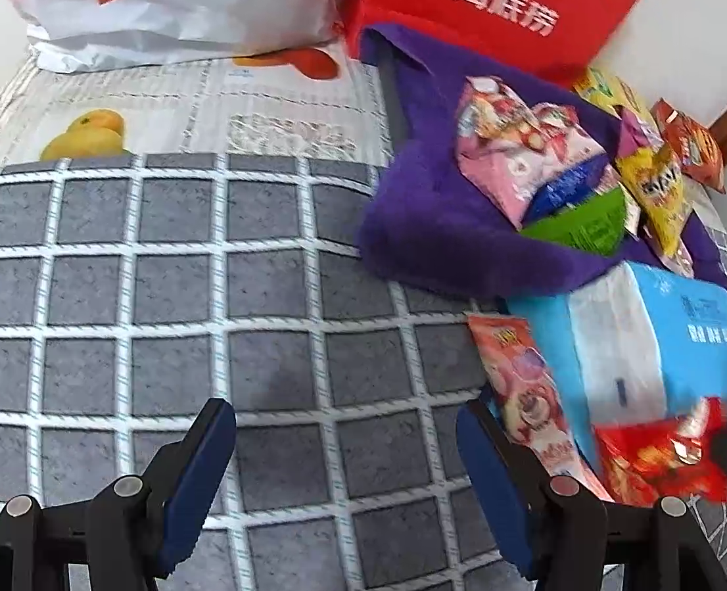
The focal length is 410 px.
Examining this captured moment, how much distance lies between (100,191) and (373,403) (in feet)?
0.537

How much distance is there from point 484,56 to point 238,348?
30.6cm

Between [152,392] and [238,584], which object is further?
[152,392]

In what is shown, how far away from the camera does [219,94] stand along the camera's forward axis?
0.759ft

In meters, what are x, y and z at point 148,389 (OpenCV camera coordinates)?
(-0.086, 0.037, 0.142)

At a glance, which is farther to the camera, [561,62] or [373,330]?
[561,62]

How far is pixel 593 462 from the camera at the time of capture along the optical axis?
175mm

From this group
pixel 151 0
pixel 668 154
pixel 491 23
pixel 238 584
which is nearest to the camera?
pixel 238 584

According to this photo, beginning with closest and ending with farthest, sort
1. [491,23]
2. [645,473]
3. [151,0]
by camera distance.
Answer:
[645,473] → [151,0] → [491,23]

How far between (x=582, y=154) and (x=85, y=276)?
290mm

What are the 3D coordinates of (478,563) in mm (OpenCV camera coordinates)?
(52, 117, 144)

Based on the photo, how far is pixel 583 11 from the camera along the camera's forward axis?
0.818 ft

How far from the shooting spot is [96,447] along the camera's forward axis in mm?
125

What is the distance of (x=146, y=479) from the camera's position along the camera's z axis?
0.235ft

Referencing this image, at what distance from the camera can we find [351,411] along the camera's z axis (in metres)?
0.164

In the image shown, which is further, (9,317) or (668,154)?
(668,154)

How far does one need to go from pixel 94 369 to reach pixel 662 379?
26.0 centimetres

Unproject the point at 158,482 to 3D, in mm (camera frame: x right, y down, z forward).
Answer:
(-43, 40, 71)

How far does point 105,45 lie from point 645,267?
0.375m

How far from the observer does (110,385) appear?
0.451 feet

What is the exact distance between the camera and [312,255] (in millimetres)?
187

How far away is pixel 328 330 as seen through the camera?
6.92 inches

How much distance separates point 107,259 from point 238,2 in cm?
18.8
